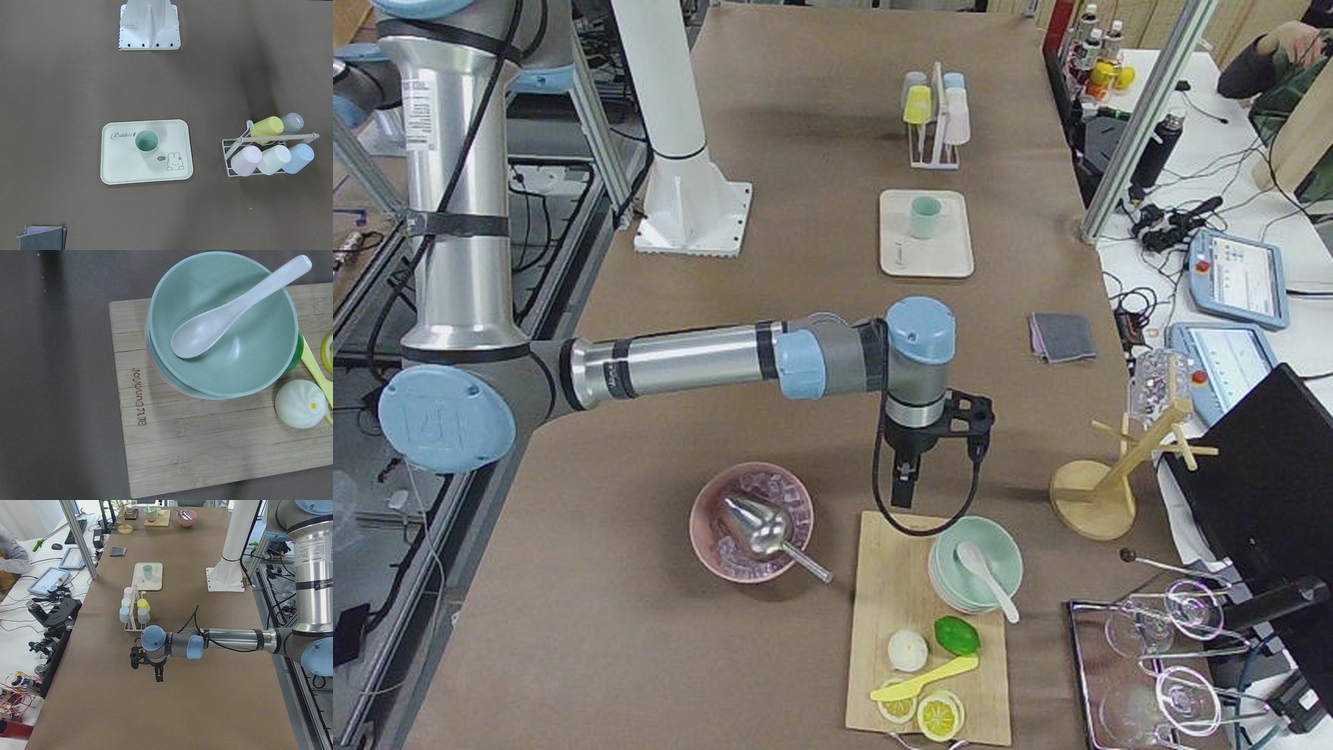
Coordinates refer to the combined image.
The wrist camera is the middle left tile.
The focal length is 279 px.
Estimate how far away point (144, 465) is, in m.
0.335
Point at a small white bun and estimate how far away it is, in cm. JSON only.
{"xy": [301, 404], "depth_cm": 32.8}
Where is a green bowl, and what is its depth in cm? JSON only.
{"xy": [259, 351], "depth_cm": 28.3}
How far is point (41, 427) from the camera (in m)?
0.333
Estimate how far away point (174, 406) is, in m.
0.343
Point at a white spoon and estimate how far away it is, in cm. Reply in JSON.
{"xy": [228, 314], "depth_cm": 27.4}
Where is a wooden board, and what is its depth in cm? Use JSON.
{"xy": [199, 453], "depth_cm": 34.3}
